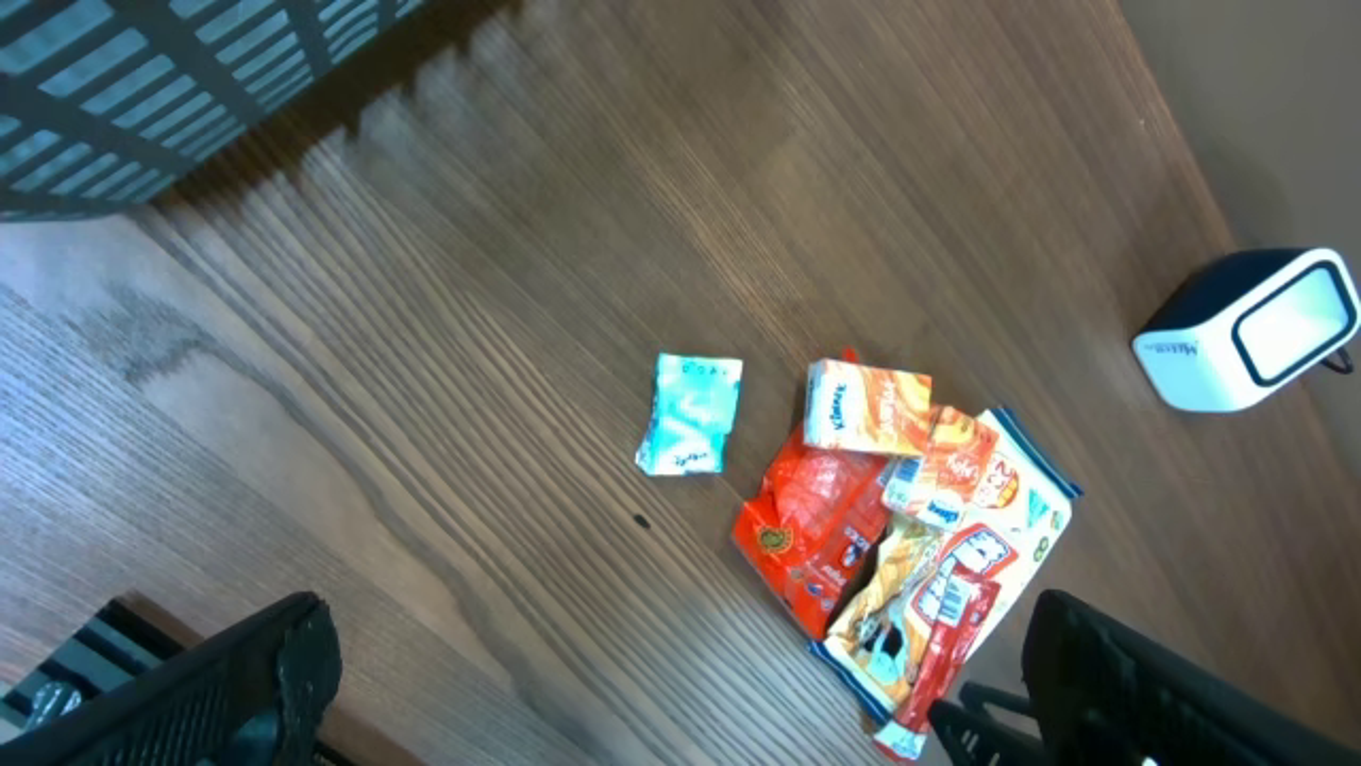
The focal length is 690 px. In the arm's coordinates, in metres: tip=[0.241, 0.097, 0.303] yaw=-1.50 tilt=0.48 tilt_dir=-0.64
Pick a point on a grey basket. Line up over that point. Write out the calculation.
Grey basket: at (139, 77)
Going straight down, the gripper lands at: (499, 390)
Gap right in the image ≈ -0.115 m
Gap up in the image ≈ 0.112 m
Image right, in the arm's axes = (cos(yaw), sin(yaw)) = (cos(-1.50), sin(-1.50)) = (0.071, -0.997)
Image up, in the arm's axes = (-sin(yaw), cos(yaw)) = (0.997, 0.071)
Move = gap right × image right + gap up × image up = -0.115 × (0.071, -0.997) + 0.112 × (0.997, 0.071) = (0.103, 0.123) m
New position = tip + move = (0.241, 0.097) + (0.103, 0.123) = (0.344, 0.220) m
Length of the move = √(0.103² + 0.123²) = 0.160 m
Lined up to begin with (within 0.02 m)? 0.160 ≥ 0.02, so no
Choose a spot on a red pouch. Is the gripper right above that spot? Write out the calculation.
Red pouch: at (811, 524)
Going straight down, the gripper lands at: (499, 390)
Gap right in the image ≈ 0.185 m
Gap up in the image ≈ -0.085 m
Image right, in the arm's axes = (cos(yaw), sin(yaw)) = (cos(-1.50), sin(-1.50)) = (0.071, -0.997)
Image up, in the arm's axes = (-sin(yaw), cos(yaw)) = (0.997, 0.071)
Move = gap right × image right + gap up × image up = 0.185 × (0.071, -0.997) + (-0.085) × (0.997, 0.071) = (-0.072, -0.190) m
New position = tip + move = (0.241, 0.097) + (-0.072, -0.190) = (0.169, -0.093) m
Length of the move = √((-0.072)² + (-0.190)²) = 0.203 m
Lined up (within 0.02 m)? 0.203 ≥ 0.02, so no
